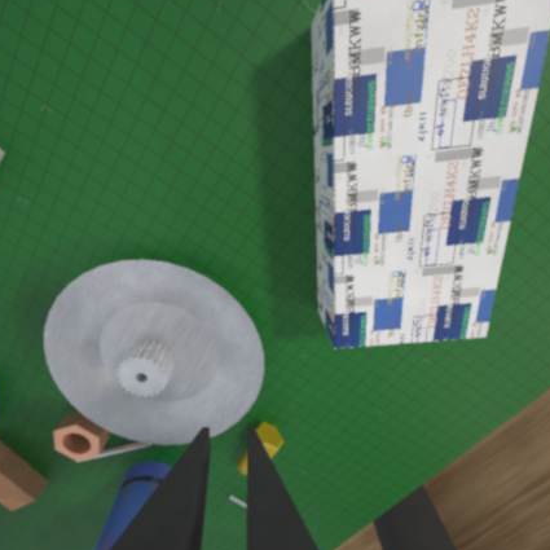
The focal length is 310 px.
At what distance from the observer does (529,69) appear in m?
0.147

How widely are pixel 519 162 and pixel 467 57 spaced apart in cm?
5.4

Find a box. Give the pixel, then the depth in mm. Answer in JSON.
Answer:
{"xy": [425, 136], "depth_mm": 152}

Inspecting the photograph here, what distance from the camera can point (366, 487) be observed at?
1.018 feet

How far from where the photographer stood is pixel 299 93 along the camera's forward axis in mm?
189

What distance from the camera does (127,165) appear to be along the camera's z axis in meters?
0.194

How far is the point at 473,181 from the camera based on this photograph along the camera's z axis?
161mm

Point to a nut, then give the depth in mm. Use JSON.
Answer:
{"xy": [77, 441], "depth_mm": 258}

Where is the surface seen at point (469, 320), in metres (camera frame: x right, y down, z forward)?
(0.108, 0.027, 0.188)

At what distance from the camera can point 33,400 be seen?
25.1 cm

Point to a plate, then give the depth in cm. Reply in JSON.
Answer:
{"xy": [165, 317], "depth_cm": 22.8}

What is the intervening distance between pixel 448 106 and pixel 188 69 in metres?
0.139

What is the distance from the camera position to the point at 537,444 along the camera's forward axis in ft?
1.491

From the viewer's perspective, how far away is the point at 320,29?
0.518 feet

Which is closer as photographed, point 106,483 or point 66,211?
point 66,211

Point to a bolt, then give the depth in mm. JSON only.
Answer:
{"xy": [269, 440], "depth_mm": 256}

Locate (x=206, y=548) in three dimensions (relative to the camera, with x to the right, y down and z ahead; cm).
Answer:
(-8.2, 31.4, 33.4)

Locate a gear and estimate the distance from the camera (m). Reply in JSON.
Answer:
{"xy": [149, 364], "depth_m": 0.215}

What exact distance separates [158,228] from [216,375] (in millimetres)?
127

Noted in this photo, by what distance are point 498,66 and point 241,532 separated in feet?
1.433
